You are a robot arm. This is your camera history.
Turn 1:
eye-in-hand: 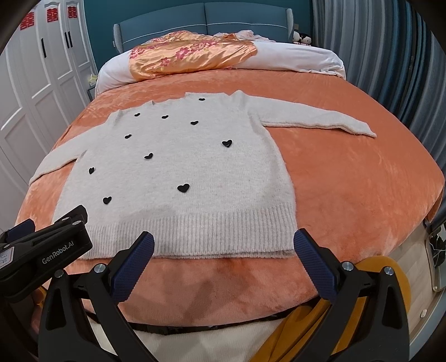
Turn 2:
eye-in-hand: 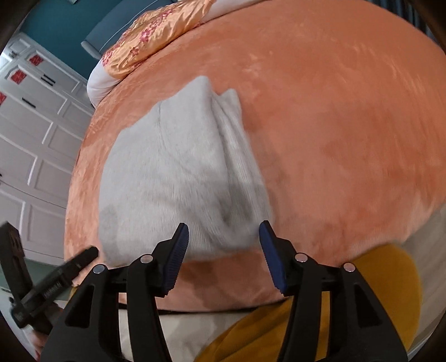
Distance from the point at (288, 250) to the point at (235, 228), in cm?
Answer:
approx. 5.9 cm
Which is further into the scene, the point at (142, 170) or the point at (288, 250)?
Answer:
the point at (142, 170)
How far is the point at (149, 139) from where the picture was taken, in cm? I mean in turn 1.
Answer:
approx. 40.3 cm
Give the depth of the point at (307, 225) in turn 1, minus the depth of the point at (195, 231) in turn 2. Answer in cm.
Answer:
12.6 cm
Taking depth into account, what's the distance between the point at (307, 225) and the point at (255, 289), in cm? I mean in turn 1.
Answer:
approx. 13.7 cm
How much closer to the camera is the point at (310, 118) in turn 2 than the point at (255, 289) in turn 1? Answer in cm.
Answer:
3.1 cm
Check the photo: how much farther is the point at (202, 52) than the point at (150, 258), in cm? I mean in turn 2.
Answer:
approx. 29.6 cm
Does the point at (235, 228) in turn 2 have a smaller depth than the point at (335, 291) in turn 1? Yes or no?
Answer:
no
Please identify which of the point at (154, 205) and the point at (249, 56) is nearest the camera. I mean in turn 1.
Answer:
the point at (154, 205)
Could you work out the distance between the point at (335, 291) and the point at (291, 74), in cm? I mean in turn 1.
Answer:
approx. 105.0 cm
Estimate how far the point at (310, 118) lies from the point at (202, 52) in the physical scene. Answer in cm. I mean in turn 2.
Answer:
approx. 37.9 cm
